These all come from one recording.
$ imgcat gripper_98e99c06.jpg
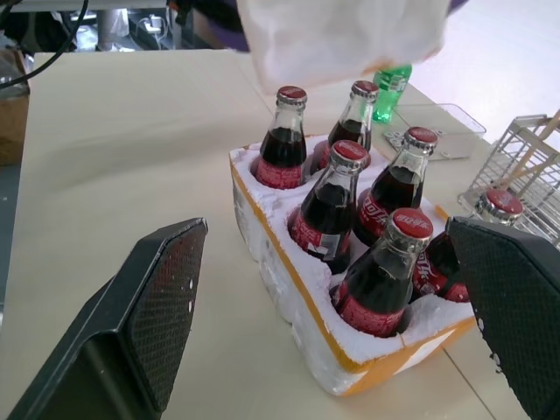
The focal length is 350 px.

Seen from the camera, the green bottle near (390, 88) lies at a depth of 61.2 cm.
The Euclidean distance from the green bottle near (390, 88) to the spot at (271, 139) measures 37.9 cm.
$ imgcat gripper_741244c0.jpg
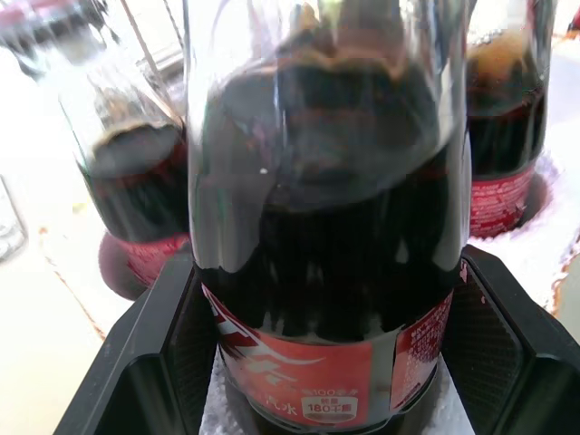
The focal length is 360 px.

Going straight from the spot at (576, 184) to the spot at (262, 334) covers 14.9 cm.
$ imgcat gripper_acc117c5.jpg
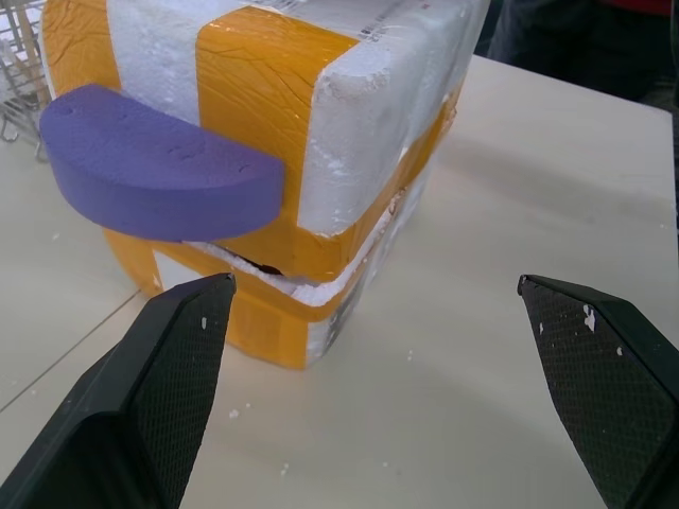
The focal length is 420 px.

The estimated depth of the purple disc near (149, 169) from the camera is 12.7 cm.
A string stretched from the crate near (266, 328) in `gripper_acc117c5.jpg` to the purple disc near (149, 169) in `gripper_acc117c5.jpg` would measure 14.1 cm.
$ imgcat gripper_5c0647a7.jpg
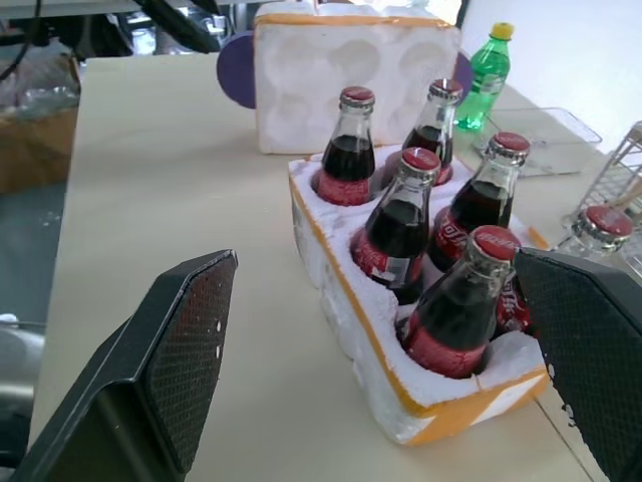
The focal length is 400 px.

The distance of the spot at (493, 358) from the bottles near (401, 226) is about 10.1 cm.
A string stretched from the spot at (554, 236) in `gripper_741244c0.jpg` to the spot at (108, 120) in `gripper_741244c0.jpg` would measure 16.3 cm.
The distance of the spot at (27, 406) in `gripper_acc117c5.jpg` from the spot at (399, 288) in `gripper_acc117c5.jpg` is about 26.5 cm.
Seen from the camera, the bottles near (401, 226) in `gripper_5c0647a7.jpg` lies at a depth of 26.4 cm.
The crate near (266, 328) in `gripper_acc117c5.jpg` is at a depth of 24.9 cm.
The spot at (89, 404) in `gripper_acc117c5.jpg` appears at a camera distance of 5.7 cm.
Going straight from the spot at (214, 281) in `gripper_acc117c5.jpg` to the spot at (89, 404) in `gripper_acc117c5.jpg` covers 3.8 cm.
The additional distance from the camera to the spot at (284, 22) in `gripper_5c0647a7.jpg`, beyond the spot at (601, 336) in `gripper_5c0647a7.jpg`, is 35.7 cm.
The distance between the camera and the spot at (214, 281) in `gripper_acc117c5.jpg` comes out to 9.1 cm.
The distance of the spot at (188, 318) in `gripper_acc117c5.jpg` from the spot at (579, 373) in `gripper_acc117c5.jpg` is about 7.4 cm.
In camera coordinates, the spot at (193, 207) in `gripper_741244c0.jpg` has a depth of 6.4 cm.
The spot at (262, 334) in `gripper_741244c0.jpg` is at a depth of 6.2 cm.
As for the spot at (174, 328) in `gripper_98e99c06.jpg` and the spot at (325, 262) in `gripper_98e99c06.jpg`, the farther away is the spot at (325, 262) in `gripper_98e99c06.jpg`.
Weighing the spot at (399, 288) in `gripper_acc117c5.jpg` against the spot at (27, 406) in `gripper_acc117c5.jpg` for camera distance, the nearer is the spot at (27, 406) in `gripper_acc117c5.jpg`.
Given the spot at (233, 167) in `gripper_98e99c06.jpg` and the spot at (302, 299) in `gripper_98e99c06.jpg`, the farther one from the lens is the spot at (233, 167) in `gripper_98e99c06.jpg`.
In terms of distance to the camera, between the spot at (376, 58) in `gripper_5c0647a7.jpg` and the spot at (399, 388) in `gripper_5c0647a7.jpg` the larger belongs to the spot at (376, 58) in `gripper_5c0647a7.jpg`.
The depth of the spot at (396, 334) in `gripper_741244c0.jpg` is 6.0 cm.
